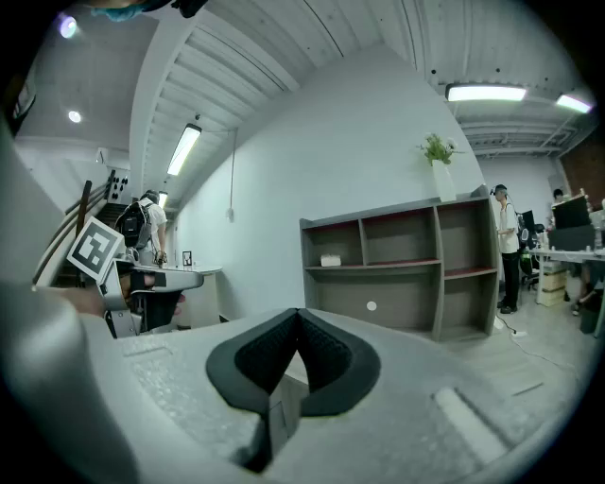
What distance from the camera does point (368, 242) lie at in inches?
26.69

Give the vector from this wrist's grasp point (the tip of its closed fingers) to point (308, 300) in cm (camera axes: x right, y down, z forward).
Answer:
(4.3, 26.3, 61.8)

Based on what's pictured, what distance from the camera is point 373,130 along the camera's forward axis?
2.101 ft

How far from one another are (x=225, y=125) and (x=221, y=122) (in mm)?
63

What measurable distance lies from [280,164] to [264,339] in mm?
1174

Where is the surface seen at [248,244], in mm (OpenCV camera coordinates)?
(-480, 33, 1230)

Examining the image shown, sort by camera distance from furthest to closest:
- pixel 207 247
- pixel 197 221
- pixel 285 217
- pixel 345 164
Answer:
pixel 197 221
pixel 207 247
pixel 285 217
pixel 345 164

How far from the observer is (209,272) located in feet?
3.693

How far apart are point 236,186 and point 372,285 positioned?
1.491m

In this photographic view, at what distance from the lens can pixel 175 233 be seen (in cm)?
300.5

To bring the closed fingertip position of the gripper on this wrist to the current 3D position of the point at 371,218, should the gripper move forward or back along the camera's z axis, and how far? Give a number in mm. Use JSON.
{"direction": "forward", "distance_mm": 480}

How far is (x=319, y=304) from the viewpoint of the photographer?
82.0cm

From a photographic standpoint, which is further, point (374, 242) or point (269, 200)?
point (269, 200)

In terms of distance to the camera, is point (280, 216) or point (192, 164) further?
point (192, 164)

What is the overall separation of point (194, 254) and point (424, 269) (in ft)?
9.515

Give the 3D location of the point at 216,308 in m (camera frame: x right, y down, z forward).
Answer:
(-0.820, 0.650, 1.171)

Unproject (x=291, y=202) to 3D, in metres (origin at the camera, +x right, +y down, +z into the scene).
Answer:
(-0.070, -0.261, 0.961)

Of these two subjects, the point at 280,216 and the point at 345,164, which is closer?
the point at 345,164

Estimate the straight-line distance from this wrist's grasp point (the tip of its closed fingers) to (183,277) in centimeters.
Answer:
17.0

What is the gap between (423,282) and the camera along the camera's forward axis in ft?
1.716

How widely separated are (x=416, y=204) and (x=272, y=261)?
0.940 m

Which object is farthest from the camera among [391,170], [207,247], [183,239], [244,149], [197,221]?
[183,239]

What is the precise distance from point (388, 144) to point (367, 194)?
1.010ft

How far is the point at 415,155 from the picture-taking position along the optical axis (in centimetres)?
53.3

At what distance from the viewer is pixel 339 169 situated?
0.764 meters

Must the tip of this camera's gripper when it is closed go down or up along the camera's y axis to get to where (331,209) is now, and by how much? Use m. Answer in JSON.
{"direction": "up", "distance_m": 0.232}

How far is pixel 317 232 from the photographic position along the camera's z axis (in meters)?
0.838
